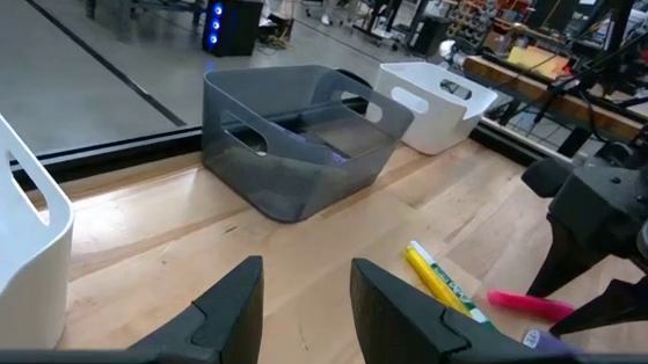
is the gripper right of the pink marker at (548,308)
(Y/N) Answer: N
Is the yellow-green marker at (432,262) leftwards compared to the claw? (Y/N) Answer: N
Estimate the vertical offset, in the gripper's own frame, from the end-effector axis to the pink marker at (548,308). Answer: 13.1 centimetres down
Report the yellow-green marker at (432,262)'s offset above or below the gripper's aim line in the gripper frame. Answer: 9.6 centimetres down
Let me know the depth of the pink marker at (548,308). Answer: Roughly 31.8 centimetres
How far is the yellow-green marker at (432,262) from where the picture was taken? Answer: Roughly 32.2 centimetres
